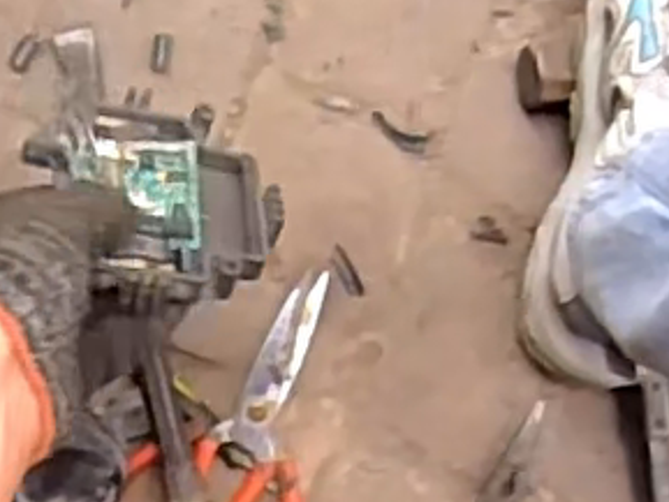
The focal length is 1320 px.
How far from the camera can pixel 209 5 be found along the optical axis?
0.759m

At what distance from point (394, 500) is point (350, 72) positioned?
24.9 cm

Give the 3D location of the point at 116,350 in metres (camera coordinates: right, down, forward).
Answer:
(-0.082, 0.038, 0.497)

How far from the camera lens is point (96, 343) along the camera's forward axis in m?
0.494

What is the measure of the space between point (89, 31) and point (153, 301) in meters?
0.292

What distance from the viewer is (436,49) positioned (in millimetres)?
790

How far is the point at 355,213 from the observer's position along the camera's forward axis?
77.4 cm

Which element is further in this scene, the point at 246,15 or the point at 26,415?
the point at 246,15

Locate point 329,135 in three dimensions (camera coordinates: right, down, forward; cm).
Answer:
(-0.3, -6.7, 77.6)

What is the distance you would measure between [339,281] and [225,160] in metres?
0.225

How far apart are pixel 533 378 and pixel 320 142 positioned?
0.184 meters

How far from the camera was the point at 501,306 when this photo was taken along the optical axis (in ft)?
2.516

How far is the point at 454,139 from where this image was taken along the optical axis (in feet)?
2.570

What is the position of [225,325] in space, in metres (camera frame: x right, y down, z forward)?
(-0.062, 0.042, 0.748)

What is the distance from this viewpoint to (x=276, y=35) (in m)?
0.766

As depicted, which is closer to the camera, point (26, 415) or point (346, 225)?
point (26, 415)

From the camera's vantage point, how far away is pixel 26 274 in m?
0.412

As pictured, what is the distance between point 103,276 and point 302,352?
0.249 meters

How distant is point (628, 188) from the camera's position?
61.0 centimetres

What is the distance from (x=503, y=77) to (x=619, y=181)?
0.187 m

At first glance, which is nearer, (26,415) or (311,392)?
(26,415)
